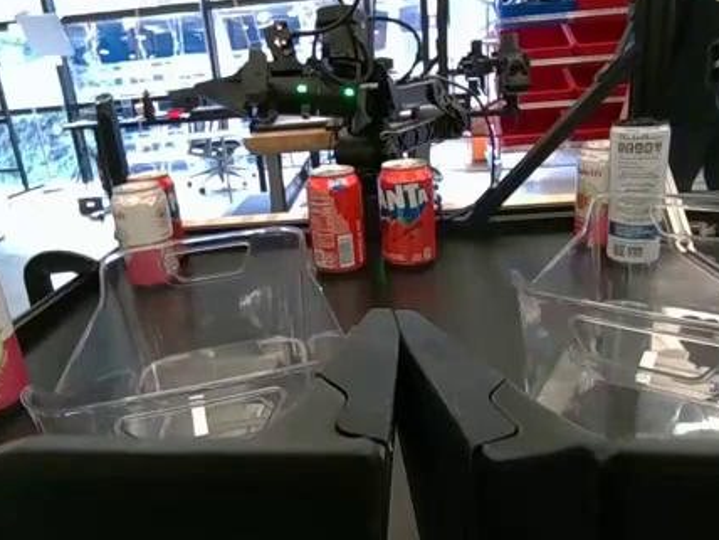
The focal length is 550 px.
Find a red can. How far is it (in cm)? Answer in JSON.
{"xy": [404, 189], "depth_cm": 63.3}
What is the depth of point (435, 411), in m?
0.074
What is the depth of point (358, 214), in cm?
64.9
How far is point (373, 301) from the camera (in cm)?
56.5
